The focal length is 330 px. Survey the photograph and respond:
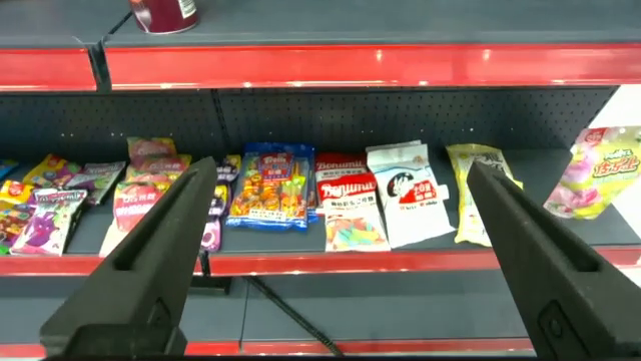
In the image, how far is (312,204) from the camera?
692mm

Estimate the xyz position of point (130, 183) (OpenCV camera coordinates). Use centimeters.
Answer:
(-40.4, -1.0, 70.3)

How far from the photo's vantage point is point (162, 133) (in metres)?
0.769

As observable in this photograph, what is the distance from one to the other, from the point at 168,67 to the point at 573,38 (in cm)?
40.4

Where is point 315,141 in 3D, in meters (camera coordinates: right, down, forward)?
(-0.007, -0.109, 0.788)

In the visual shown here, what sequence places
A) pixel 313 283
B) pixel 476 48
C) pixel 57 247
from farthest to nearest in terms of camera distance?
pixel 313 283
pixel 57 247
pixel 476 48

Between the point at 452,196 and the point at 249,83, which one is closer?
the point at 249,83

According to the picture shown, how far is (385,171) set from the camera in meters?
0.696

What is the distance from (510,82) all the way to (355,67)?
0.533 feet

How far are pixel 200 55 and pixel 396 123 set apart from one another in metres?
0.527

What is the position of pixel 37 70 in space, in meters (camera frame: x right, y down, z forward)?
(-0.288, -0.120, 0.335)

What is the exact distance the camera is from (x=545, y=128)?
30.80 inches

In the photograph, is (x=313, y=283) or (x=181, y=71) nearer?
(x=181, y=71)

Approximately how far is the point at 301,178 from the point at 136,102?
0.396 m

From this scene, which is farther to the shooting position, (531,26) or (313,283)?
(313,283)

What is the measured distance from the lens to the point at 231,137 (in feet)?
2.539

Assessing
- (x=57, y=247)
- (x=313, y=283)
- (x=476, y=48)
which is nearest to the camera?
(x=476, y=48)

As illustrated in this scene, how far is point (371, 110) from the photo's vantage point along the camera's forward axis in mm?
732

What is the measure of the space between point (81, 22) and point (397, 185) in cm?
55.9

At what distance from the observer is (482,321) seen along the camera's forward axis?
3.042 feet

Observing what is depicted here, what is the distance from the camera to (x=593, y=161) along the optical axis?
1.969ft

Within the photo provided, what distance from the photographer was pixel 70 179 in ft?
2.462

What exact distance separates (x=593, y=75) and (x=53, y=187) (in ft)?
3.175
